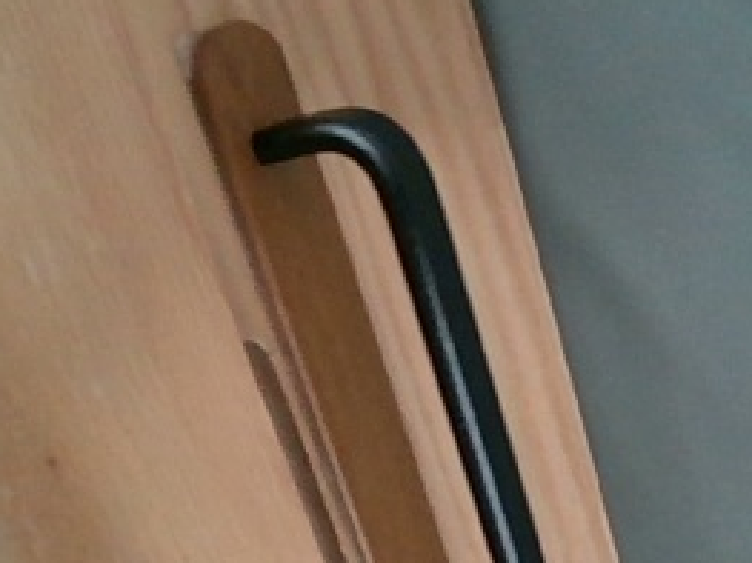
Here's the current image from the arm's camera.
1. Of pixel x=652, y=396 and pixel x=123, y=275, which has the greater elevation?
pixel x=123, y=275
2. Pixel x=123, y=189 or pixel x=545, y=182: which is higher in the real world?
pixel x=123, y=189
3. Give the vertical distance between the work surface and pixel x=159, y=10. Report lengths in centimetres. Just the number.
15.1
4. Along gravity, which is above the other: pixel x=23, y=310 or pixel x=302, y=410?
pixel x=23, y=310
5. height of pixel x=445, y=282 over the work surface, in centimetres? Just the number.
13.6
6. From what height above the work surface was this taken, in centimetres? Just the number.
31.8
